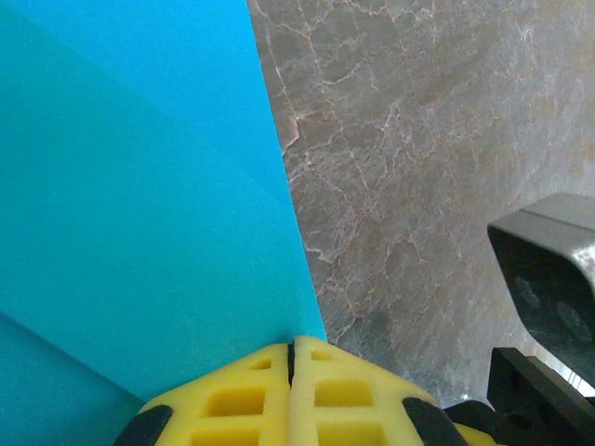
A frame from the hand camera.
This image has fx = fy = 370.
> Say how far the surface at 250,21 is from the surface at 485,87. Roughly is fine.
about 0.15 meters
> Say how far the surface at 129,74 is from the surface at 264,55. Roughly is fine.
about 0.03 meters
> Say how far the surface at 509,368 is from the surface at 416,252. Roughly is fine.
about 0.05 meters
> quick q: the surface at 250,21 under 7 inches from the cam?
yep
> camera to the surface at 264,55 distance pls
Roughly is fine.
about 0.08 meters
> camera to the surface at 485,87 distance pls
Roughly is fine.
about 0.18 meters
